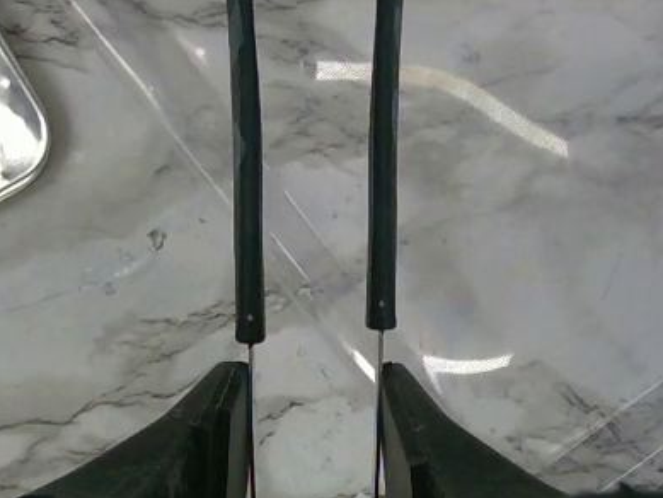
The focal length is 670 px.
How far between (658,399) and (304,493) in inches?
6.12

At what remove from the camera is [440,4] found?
0.239 m

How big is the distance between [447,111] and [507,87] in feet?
0.078

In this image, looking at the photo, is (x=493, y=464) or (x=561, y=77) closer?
(x=493, y=464)

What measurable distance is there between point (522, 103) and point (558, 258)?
0.062m

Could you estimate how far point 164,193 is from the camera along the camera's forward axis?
0.240 m

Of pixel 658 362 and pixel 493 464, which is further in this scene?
pixel 658 362

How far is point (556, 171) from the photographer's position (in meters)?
0.255

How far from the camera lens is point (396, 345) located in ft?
0.853

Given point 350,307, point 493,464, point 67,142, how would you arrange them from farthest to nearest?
point 350,307 → point 67,142 → point 493,464

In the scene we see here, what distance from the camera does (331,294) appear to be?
0.253 m

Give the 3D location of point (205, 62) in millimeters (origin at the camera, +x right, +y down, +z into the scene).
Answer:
(-43, -64, 233)

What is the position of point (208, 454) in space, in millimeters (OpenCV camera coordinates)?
(-18, 30, 98)

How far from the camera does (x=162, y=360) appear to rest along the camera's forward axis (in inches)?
9.84

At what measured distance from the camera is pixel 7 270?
23.8 centimetres

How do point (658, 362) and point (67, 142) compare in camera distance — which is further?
point (658, 362)

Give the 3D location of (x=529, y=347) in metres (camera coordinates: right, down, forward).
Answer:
(0.080, 0.040, 0.267)

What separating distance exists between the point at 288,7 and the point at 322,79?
2.6cm

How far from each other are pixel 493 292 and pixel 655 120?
0.090 metres

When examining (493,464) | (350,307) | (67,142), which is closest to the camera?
(493,464)

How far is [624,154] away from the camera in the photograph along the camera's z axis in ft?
0.843

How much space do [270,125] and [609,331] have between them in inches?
6.25

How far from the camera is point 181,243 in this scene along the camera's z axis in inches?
9.58
